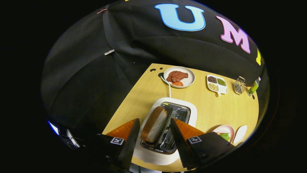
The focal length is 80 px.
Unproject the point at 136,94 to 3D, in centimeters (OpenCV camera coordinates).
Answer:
(-11.6, 3.2, 45.9)

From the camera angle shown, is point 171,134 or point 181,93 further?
point 181,93

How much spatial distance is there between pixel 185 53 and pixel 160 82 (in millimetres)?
321

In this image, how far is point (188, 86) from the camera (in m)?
0.425

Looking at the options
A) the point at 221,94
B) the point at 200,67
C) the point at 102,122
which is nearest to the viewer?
the point at 221,94

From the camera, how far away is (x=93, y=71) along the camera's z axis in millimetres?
500

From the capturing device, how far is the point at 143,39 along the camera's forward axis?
19.89 inches

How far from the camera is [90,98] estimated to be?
0.519 m

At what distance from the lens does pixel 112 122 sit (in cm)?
34.5

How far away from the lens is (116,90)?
0.769 metres

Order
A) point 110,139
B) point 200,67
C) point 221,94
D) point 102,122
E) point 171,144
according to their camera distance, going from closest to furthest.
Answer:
point 110,139 < point 171,144 < point 221,94 < point 200,67 < point 102,122

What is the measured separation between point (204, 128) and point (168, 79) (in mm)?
368

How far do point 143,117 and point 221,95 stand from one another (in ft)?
1.527

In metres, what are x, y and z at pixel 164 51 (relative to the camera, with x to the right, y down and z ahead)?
(0.066, -0.349, 0.551)

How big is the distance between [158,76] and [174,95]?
0.671 ft

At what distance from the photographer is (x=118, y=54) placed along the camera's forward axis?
647 millimetres

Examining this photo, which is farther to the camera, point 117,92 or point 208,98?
point 117,92

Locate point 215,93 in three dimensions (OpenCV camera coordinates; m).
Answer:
(0.359, 0.024, 0.371)

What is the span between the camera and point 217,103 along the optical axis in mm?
328

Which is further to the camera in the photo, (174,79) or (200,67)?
(200,67)

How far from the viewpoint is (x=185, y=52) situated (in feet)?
1.604

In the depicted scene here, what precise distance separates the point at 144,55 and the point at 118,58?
27.3cm

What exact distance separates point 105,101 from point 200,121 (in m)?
0.798
